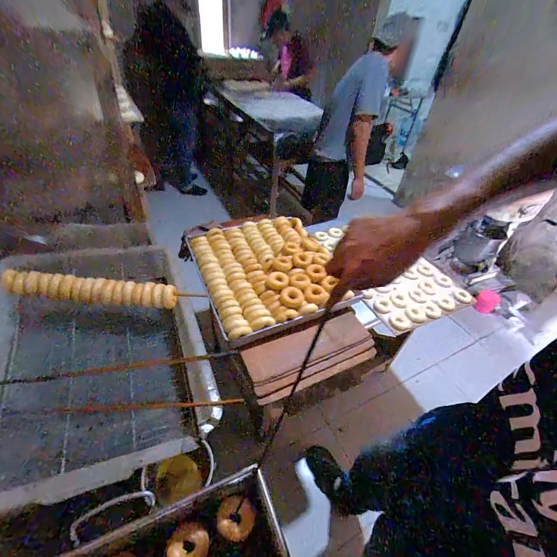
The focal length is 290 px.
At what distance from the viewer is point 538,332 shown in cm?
191.5

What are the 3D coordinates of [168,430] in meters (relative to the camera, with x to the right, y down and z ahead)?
(-0.266, 0.366, 0.699)

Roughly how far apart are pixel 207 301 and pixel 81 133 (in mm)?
625

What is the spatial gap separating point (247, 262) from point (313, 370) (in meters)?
0.434

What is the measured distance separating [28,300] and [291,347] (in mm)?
693

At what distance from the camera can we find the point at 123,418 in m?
0.679

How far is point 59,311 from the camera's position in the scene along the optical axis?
73.9 cm

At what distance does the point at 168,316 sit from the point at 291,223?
0.657 metres

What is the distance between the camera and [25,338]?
2.268 ft

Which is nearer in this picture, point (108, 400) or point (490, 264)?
point (108, 400)

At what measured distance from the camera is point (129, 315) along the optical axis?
2.565ft

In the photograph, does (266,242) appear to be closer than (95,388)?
No

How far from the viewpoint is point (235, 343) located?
80.4cm

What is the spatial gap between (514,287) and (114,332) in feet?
8.545

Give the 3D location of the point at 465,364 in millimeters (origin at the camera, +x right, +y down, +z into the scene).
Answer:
(1235, 565, 1907)

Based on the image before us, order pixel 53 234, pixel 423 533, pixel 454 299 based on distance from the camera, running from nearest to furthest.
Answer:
pixel 423 533 → pixel 53 234 → pixel 454 299

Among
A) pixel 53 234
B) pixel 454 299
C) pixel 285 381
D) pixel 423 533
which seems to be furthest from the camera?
pixel 454 299

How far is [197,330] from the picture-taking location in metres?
0.798

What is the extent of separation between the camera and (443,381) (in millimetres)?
1894

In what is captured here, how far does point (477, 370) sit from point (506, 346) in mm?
277

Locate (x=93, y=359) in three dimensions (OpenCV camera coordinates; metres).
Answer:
(-0.455, 0.200, 0.712)

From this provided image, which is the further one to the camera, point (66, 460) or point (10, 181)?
point (10, 181)

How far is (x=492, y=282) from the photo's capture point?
2.192 m
